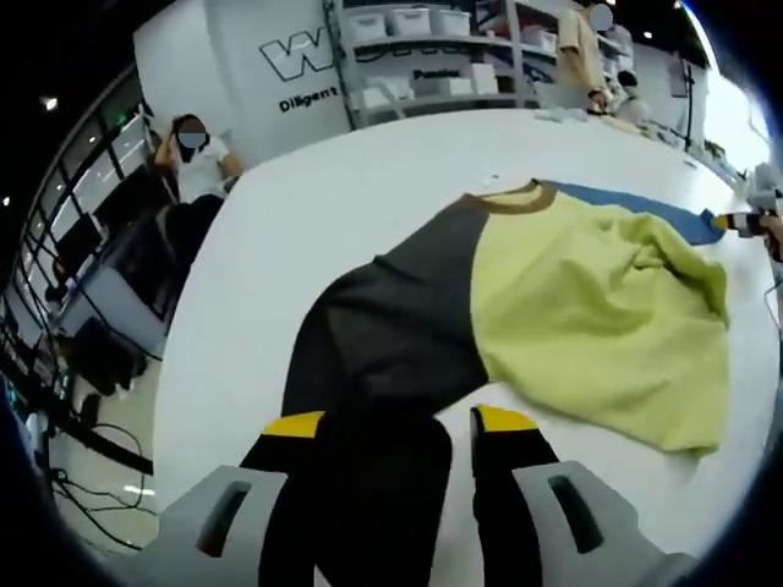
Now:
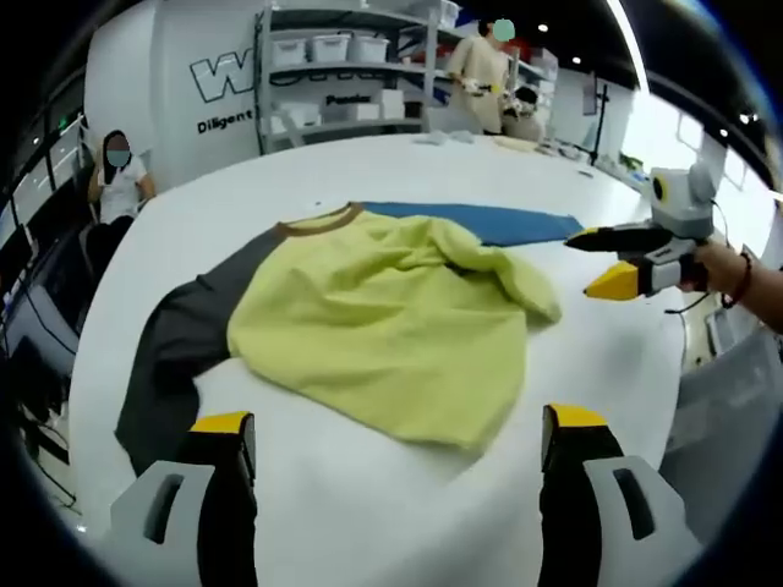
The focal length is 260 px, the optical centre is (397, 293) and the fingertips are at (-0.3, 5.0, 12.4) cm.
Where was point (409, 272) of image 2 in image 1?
[643, 272]
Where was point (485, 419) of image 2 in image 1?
[721, 423]
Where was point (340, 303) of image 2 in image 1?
[613, 308]
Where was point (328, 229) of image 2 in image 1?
[534, 209]
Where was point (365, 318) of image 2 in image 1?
[626, 326]
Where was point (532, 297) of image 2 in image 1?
[726, 307]
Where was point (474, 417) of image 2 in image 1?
[717, 422]
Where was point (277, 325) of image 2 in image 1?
[537, 335]
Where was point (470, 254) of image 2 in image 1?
[691, 259]
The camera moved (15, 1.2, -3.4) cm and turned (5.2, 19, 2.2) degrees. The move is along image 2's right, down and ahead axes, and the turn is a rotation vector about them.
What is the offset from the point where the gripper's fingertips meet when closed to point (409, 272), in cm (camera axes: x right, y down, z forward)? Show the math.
Match in image 1: (643, 272)
Lens distortion: too large to triangulate
Depth ≈ 25.2 cm
Right of the camera = (x - centre x) × depth / focal length = (409 - 397) × 25.2 / 260 = 1.2 cm
Down from the camera = (y - centre y) × depth / focal length = (272 - 293) × 25.2 / 260 = -2.0 cm
From the fingertips = (right, down, depth) - fingertips = (1.2, -2.0, 25.2) - (-0.3, 5.0, 12.4) = (1.5, -7.0, 12.8) cm
Is that point where the fingertips would close? no
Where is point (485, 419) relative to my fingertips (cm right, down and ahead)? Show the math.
Match in image 1: (721, 423)
Lens distortion: too large to triangulate
Depth ≈ 16.2 cm
Right of the camera ≈ 6.3 cm
Down from the camera ≈ 9.0 cm
From the fingertips = (right, down, depth) - fingertips = (6.3, 9.0, 16.2) - (-0.3, 5.0, 12.4) = (6.6, 4.0, 3.8) cm
Is that point where the fingertips would close? no
